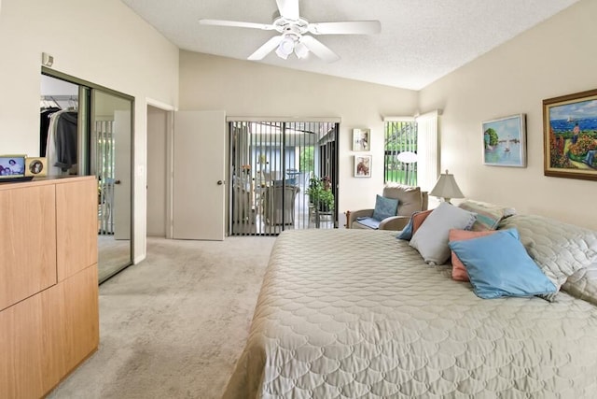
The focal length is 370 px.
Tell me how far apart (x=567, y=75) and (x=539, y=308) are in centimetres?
191

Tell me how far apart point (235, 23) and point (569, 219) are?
9.65ft

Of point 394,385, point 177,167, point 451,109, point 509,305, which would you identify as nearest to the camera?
point 394,385

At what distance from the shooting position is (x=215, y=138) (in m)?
5.80

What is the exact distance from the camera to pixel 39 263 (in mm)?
1838

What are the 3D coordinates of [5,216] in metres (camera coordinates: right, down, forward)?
(-1.30, 0.07, 1.62)

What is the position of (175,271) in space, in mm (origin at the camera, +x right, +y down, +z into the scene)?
(-1395, 817, 4168)

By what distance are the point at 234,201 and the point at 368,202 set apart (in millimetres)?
2249

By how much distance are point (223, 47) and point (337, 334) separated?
498 cm

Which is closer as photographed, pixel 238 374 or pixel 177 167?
pixel 238 374

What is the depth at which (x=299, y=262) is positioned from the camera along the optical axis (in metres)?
2.13

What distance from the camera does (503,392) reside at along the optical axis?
126 centimetres

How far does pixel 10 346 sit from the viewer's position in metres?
1.65

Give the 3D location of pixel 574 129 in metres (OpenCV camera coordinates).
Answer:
(1.89, -0.48, 2.51)

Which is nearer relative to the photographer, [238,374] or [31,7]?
[238,374]

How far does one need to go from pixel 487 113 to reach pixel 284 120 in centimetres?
314

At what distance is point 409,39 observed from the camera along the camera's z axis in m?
3.76

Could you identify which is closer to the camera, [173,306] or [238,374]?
[238,374]

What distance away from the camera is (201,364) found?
2211 millimetres

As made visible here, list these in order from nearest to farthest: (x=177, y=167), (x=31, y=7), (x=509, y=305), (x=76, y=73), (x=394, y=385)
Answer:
1. (x=394, y=385)
2. (x=509, y=305)
3. (x=31, y=7)
4. (x=76, y=73)
5. (x=177, y=167)

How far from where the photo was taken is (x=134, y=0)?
3.91 m

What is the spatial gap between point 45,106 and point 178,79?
11.0 feet

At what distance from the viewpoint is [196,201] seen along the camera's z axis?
5.85 m
